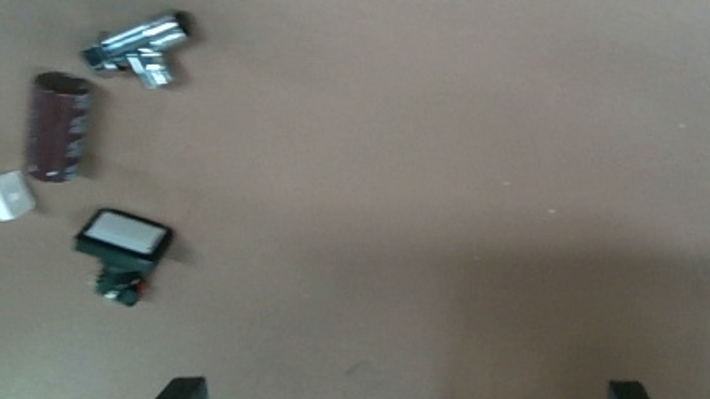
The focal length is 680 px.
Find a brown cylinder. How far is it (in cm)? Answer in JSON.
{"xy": [58, 94], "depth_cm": 38.5}
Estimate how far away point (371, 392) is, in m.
0.494
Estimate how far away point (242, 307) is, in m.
0.467
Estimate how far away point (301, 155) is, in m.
0.422
